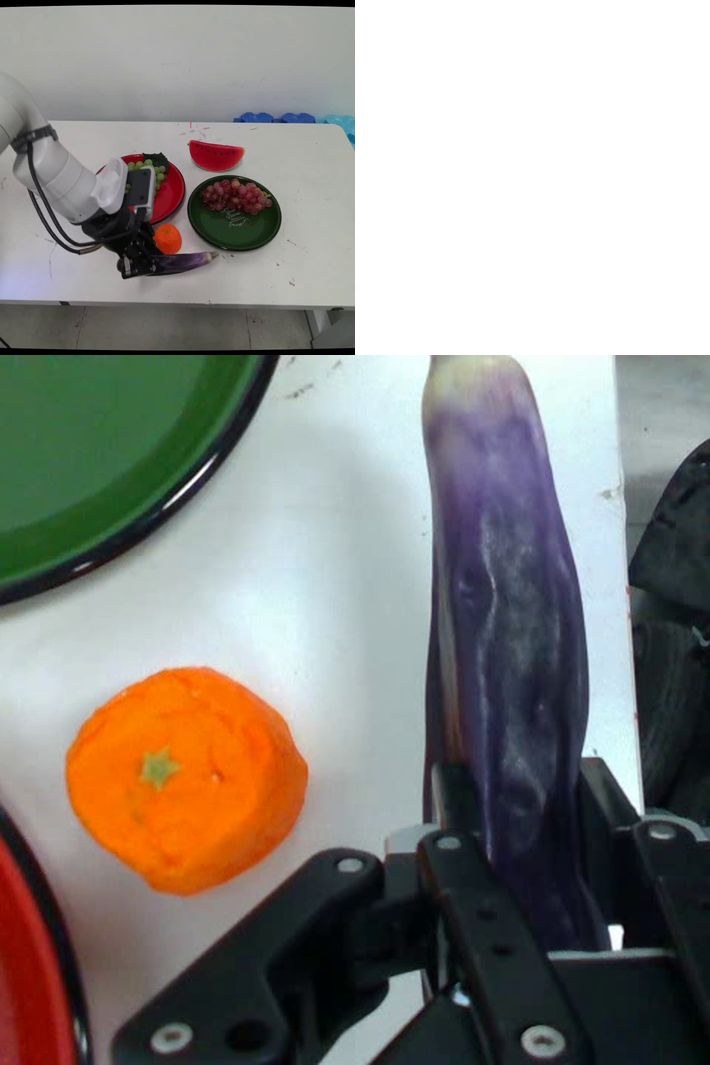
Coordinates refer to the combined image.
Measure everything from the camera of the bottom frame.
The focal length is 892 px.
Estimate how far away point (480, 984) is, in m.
0.103
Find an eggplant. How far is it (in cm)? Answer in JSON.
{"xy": [506, 666], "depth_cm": 18.4}
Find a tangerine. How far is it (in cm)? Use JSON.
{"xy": [186, 776], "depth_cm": 22.3}
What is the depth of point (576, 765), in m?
0.186
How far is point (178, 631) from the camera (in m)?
0.278
